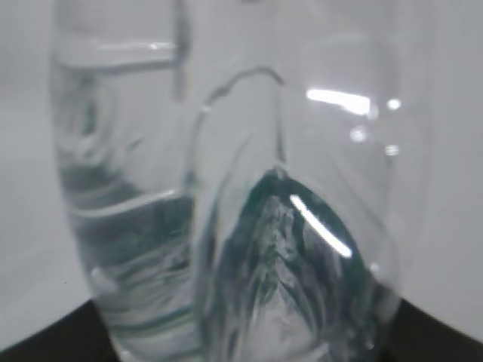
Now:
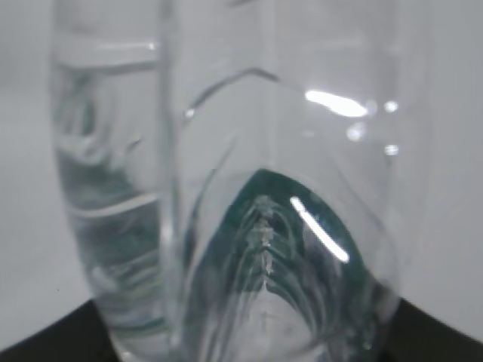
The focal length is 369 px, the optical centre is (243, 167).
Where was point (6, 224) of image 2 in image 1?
[10, 225]
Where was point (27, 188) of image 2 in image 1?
[30, 189]
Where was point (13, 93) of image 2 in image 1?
[12, 93]
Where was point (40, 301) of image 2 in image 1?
[47, 300]
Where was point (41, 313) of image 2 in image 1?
[49, 312]
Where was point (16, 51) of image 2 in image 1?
[13, 51]
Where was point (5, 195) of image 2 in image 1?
[8, 196]
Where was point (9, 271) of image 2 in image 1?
[15, 271]
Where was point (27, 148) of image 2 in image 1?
[28, 149]
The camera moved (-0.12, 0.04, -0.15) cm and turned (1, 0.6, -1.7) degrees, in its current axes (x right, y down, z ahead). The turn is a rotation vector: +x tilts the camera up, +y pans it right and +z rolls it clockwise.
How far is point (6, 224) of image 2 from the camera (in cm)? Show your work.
In image 1: (10, 225)
Lens distortion: small
With the camera's turn undone = (10, 225) rotated by (-1, -0.6, 1.7) degrees = (2, 225)
Disparity in x = 2 - 6 = -4 px, too small to triangulate
Depth ~ 19.6 cm
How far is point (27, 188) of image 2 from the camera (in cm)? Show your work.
In image 1: (30, 189)
Lens distortion: small
With the camera's turn undone = (30, 189) rotated by (-1, -0.6, 1.7) degrees = (24, 189)
Disparity in x = 24 - 27 = -3 px, too small to triangulate
Depth ~ 20.8 cm
